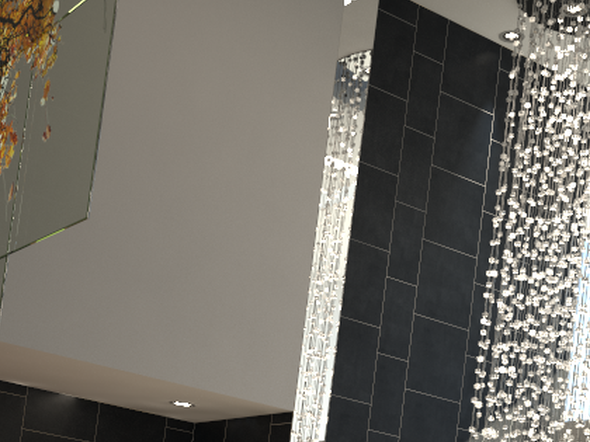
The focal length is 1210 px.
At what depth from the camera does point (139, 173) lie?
7.90 metres

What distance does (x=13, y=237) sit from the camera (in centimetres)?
310

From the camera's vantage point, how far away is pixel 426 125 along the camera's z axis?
944 centimetres

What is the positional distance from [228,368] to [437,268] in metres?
2.03

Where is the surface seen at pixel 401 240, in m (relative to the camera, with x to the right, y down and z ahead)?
(0.76, 0.16, 9.10)

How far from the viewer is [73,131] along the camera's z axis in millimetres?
2930

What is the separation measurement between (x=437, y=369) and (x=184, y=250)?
2.28m

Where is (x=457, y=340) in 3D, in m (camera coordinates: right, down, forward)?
(1.22, 0.89, 9.26)

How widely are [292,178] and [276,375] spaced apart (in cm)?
135

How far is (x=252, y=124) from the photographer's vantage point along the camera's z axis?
334 inches

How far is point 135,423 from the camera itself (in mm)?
8959

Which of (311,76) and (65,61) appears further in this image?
(311,76)

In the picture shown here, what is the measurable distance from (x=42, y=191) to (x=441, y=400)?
6450mm

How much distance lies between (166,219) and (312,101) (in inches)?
59.1

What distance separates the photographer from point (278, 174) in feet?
28.0

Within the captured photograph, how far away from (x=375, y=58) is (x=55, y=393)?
3.30m

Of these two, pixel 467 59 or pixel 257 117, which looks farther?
pixel 467 59

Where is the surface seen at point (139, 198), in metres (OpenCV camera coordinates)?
(-0.98, -0.14, 7.86)

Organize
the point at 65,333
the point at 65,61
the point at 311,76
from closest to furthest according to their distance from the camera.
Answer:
the point at 65,61 < the point at 65,333 < the point at 311,76

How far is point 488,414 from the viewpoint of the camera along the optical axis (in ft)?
28.3

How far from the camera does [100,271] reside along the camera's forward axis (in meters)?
7.59

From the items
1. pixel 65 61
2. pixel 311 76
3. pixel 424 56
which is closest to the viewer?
pixel 65 61
